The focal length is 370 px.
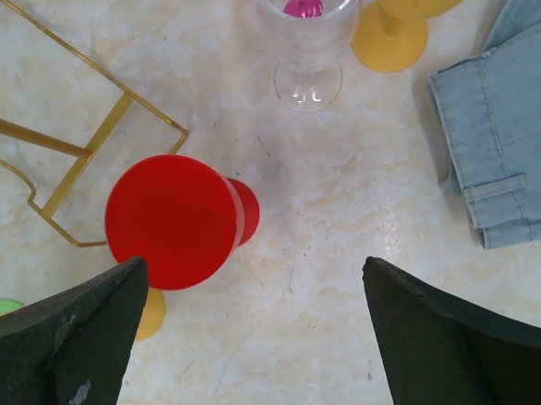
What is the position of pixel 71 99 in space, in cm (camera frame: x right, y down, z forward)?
(-22.1, -11.4, 40.2)

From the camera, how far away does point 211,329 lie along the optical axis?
1.256 ft

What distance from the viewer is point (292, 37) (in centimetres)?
21.8

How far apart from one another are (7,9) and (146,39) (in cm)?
16.8

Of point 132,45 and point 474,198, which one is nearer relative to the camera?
point 474,198

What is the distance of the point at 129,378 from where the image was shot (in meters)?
0.391

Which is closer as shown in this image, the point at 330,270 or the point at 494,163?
the point at 494,163

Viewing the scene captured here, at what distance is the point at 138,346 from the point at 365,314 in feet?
0.811

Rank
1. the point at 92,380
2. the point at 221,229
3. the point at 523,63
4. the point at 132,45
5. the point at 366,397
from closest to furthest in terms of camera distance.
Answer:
1. the point at 92,380
2. the point at 221,229
3. the point at 523,63
4. the point at 366,397
5. the point at 132,45

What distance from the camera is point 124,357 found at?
12.0 centimetres

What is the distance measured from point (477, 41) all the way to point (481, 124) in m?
0.099

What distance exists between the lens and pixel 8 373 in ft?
0.212

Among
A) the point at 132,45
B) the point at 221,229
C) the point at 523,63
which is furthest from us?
the point at 132,45

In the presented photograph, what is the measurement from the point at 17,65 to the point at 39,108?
5.6 centimetres

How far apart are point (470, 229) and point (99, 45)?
17.14 inches

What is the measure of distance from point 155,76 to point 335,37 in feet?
0.782

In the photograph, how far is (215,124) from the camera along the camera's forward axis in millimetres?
386

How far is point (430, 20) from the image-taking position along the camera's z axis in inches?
14.40

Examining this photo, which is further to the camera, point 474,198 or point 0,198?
point 0,198

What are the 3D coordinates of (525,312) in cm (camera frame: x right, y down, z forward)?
(25.0, 10.8, 35.2)

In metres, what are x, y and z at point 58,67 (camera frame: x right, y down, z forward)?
(-0.237, -0.151, 0.404)

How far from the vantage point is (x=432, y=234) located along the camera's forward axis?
362mm

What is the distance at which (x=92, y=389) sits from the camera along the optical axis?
0.318 ft
